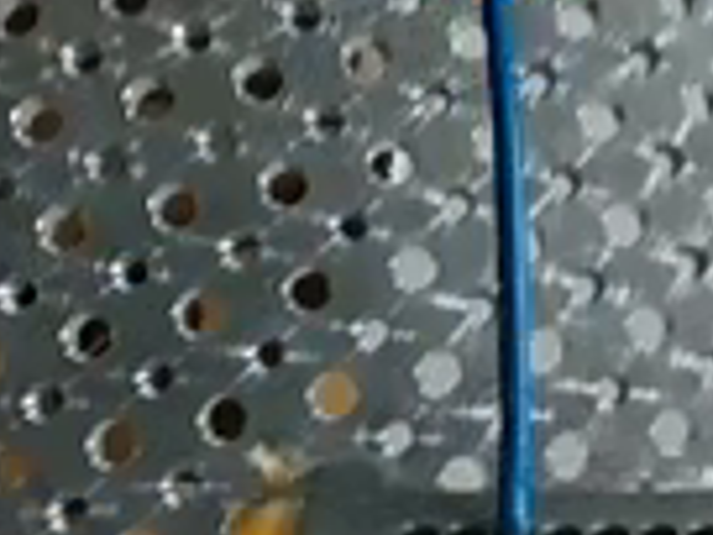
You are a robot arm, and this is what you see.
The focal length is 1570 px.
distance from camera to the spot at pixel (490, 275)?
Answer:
Around 28.8 cm.
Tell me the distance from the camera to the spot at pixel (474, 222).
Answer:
Around 29.0 cm.
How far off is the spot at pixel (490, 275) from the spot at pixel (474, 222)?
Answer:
Around 1.0 cm.
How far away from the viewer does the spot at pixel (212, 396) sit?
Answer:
Around 28.7 cm.
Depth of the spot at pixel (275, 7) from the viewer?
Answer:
Around 29.4 cm.
